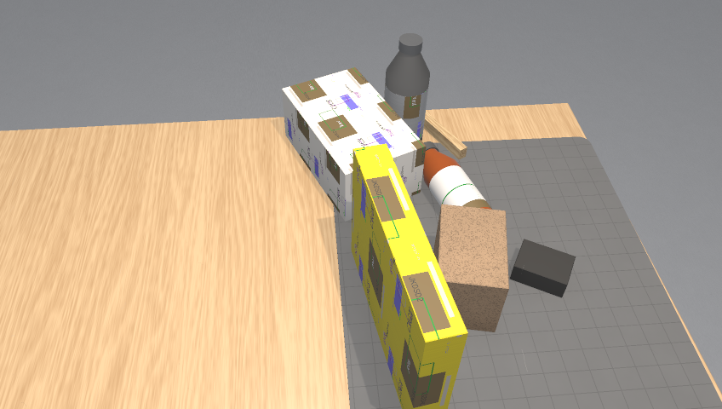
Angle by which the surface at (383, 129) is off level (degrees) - 0 degrees
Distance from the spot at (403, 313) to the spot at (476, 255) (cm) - 14.7 cm
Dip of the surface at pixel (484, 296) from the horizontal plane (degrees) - 90 degrees
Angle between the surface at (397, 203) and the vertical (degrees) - 90 degrees
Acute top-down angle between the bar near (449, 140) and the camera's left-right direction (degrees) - 57 degrees
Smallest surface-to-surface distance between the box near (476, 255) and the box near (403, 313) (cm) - 2.3 cm
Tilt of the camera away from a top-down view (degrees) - 43 degrees
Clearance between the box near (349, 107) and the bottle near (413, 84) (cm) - 0.5 cm
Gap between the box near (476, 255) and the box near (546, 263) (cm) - 1.9 cm
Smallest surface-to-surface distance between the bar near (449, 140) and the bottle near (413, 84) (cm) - 1.3 cm
